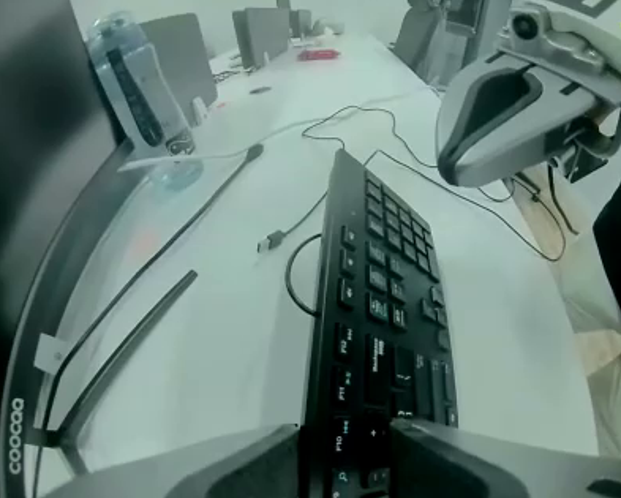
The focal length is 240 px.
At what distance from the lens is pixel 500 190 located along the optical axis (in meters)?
0.287

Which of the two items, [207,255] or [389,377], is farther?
[207,255]

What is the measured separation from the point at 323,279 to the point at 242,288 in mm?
134

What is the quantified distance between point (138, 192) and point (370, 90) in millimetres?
567

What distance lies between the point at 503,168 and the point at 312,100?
0.545m

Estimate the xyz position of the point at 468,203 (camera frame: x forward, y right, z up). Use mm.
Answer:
(273, 198, 67)

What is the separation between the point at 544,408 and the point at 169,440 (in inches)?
12.49

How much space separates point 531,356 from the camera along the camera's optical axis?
0.471 ft

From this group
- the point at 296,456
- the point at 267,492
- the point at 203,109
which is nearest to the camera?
the point at 267,492

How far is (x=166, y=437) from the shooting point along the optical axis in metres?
0.143

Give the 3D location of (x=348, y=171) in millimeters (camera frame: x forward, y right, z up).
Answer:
(168, 25, 55)

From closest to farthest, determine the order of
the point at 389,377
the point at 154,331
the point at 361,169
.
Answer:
the point at 389,377 → the point at 361,169 → the point at 154,331

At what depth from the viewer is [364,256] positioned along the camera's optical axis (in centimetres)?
13.4

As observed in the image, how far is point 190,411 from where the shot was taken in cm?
15.7

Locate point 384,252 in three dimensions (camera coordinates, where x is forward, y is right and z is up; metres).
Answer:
(0.144, 0.045, -0.001)

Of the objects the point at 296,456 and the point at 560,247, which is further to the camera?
the point at 560,247

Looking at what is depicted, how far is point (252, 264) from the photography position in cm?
24.6

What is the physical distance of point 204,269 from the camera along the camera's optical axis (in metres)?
0.252

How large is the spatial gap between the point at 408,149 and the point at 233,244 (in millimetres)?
300

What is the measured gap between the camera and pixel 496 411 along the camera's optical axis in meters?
0.122

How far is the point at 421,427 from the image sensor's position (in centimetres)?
6.9

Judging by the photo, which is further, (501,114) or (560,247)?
(560,247)

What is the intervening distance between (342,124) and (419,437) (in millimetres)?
485
